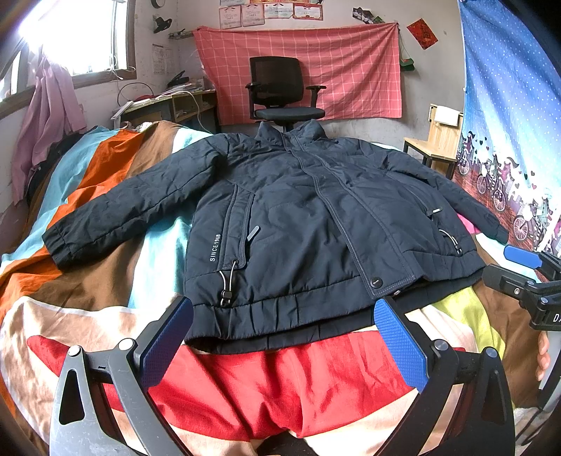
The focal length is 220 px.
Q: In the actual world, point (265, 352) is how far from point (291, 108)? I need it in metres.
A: 1.662
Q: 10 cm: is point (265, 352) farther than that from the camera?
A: yep
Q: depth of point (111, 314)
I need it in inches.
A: 8.0
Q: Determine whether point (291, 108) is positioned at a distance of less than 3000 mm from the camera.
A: yep
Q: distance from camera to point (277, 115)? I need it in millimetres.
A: 1282
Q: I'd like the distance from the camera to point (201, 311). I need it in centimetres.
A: 19.0
